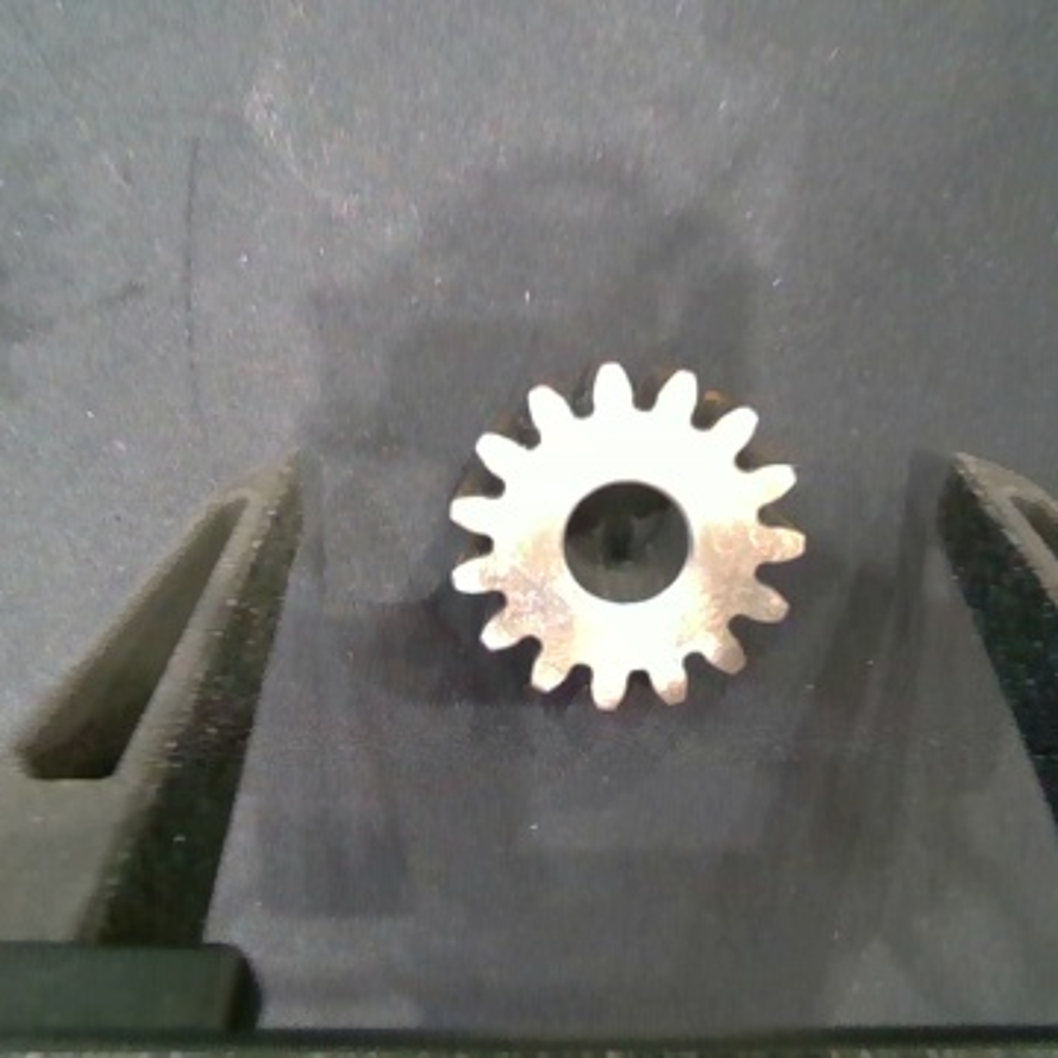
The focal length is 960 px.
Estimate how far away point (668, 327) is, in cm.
13.1
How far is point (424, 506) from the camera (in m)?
0.137
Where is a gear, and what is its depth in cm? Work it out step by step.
Pixel: (621, 451)
Opposite edges: (620, 368), (633, 670)
Size in pixels = √((633 − 620)² + (670 − 368)²) = 302 px
Physical size ≈ 3.7 cm
Distance = focal length × physical size / size in pixels = 960 × 3.7 / 302 = 11.8 cm
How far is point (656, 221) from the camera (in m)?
0.128
